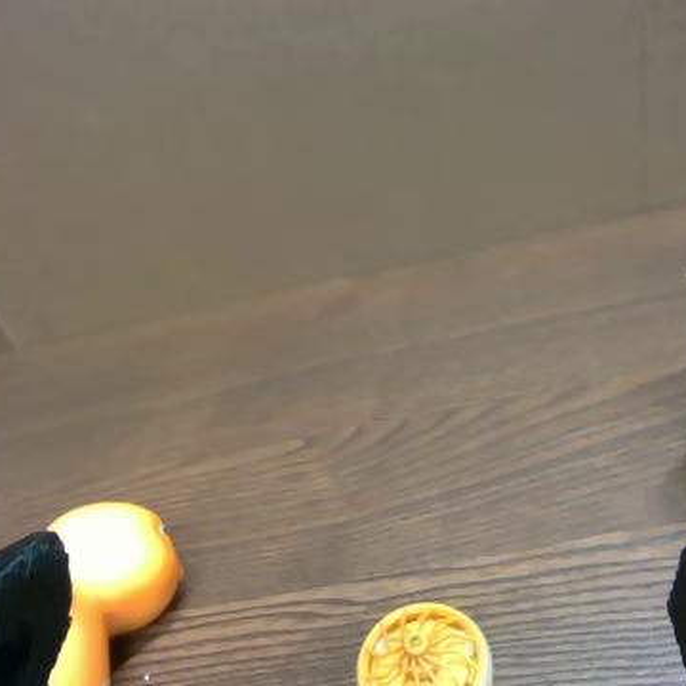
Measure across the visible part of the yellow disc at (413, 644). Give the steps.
Real span ≈ 4.8 cm
Edges: (363, 644), (486, 644)
Span in the image = 486 − 363 = 123 px
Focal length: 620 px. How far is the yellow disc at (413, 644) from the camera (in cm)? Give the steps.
Depth = focal length × real span / span in the image = 620 × 4.8 / 123 = 24.2 cm
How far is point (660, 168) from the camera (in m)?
0.569
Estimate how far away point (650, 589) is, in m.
0.261
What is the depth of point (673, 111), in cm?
54.4
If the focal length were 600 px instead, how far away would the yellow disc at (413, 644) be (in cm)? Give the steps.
Depth = focal length × real span / span in the image = 600 × 4.8 / 123 = 23.4 cm
